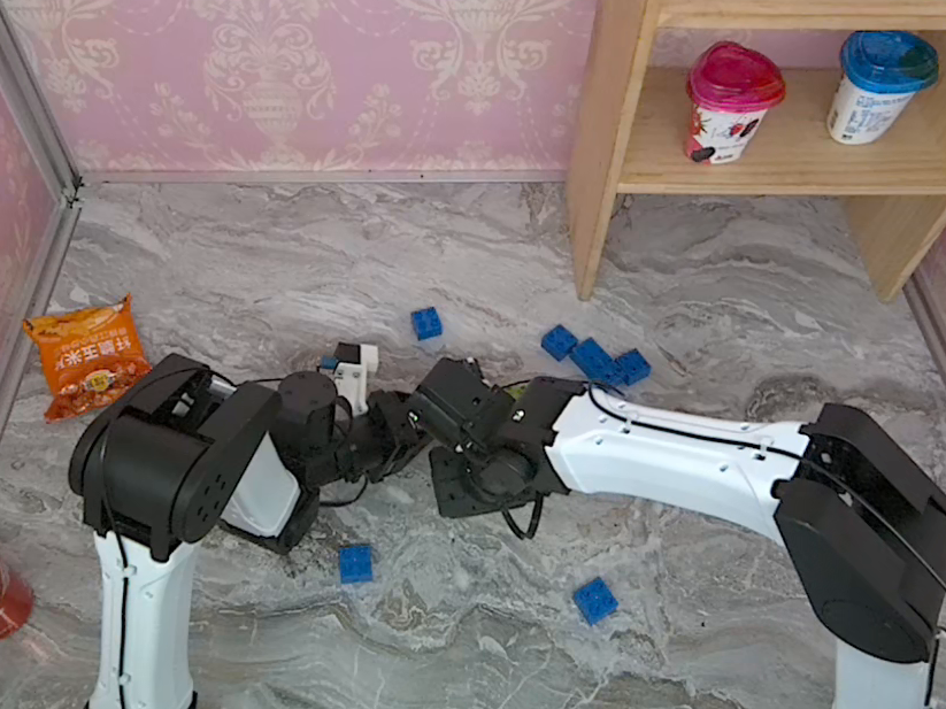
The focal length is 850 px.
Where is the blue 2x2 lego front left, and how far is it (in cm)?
(359, 565), 86.2 cm
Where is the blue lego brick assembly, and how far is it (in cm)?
(630, 367), 100.8 cm
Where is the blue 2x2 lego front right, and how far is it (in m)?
(594, 601), 0.838 m
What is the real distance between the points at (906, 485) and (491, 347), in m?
0.582
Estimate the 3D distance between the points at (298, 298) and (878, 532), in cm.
74.0
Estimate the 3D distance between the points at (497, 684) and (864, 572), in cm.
44.7
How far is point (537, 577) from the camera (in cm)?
87.3
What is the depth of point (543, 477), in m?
0.644
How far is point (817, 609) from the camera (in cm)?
51.1
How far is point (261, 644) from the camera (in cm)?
83.6
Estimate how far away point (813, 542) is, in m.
0.469
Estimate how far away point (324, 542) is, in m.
0.897
